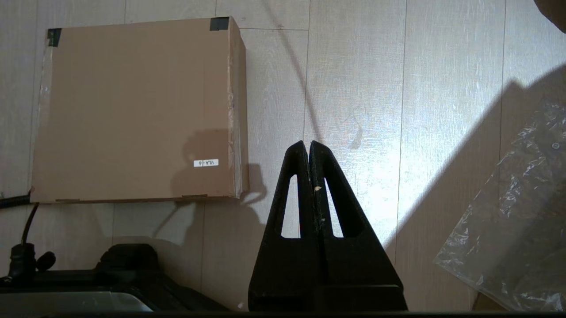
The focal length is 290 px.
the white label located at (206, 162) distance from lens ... 47.1cm
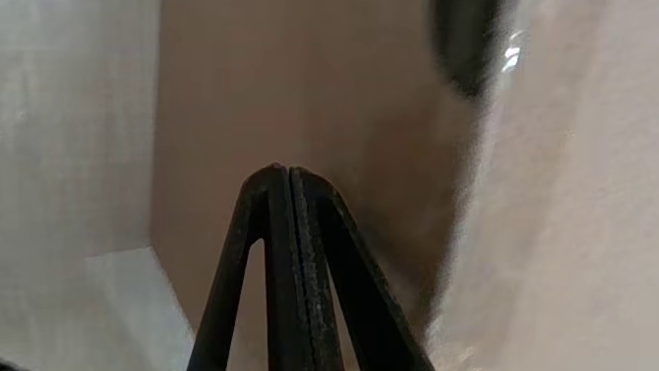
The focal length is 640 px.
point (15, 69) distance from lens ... 22.8cm
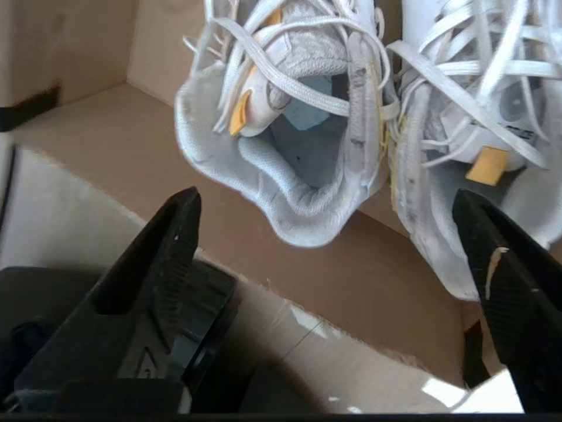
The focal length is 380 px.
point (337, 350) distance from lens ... 42.5cm
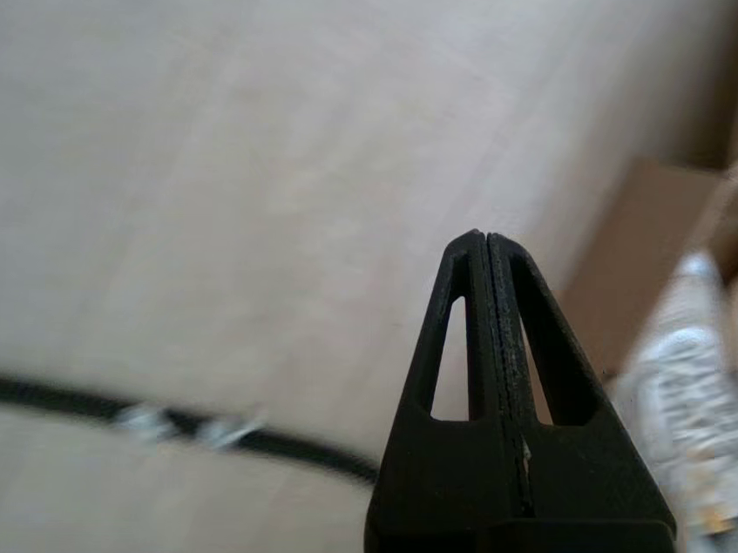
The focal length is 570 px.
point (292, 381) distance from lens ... 46.4cm
